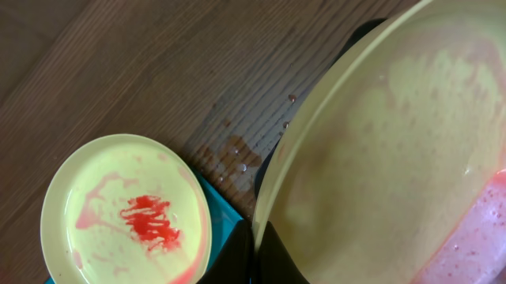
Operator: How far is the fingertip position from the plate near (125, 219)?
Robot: Approximately 21.9 cm.
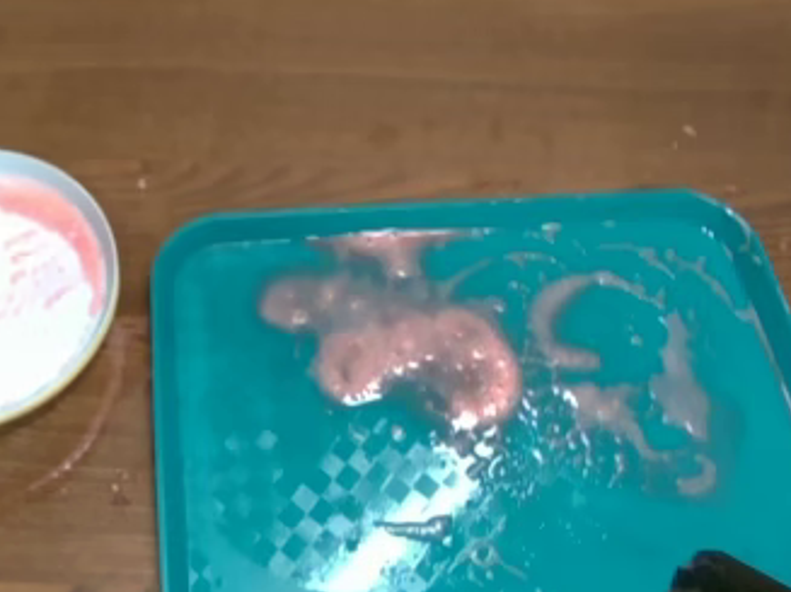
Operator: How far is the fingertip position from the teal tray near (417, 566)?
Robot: Approximately 36.1 cm.
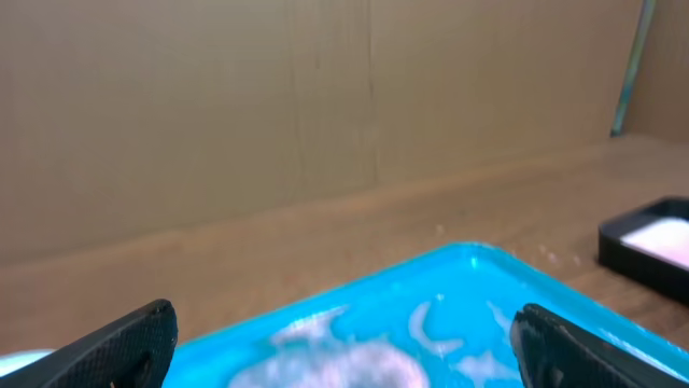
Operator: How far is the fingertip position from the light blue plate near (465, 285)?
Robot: Approximately 34.4 cm.
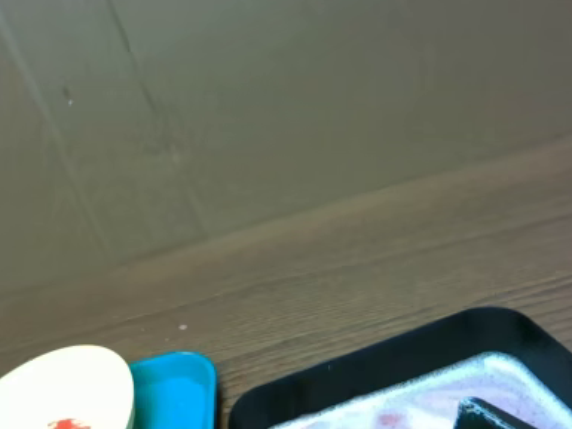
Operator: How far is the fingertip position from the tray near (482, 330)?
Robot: Approximately 26.0 cm.
